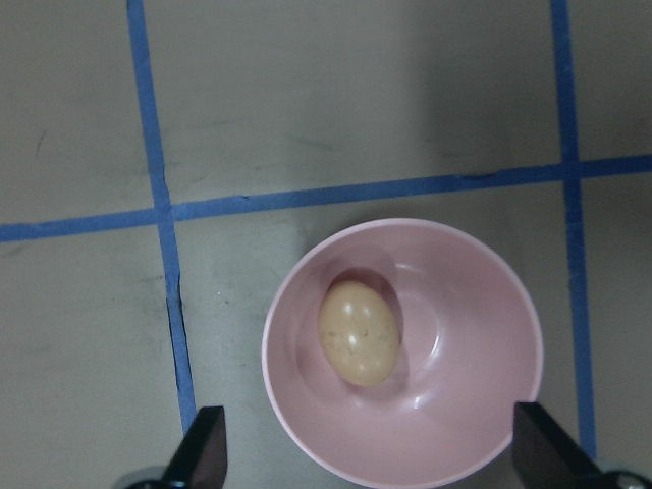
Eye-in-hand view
Question: Are my finger tips less than 3.8 cm off from the egg at x=359, y=330? Format: JSON
Answer: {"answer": false}

